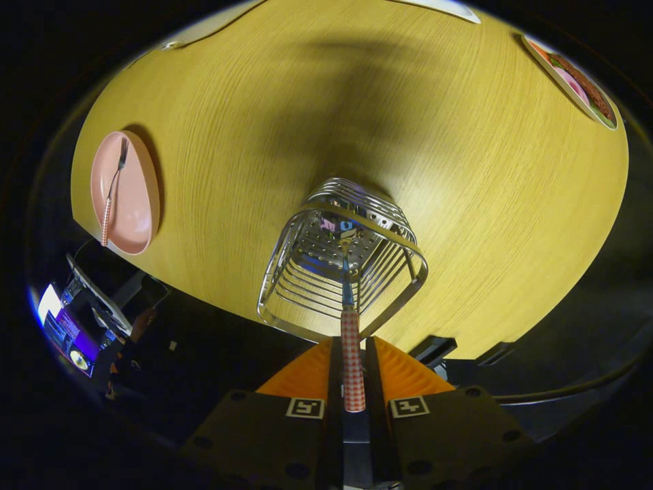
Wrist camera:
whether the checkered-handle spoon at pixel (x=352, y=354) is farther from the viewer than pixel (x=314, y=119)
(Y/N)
N
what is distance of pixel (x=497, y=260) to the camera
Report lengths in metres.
~0.189 m
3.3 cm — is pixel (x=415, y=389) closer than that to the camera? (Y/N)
N
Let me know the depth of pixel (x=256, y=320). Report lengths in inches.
~11.9 in
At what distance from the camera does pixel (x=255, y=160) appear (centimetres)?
~18.1 cm
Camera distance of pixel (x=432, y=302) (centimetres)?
~23.3 cm
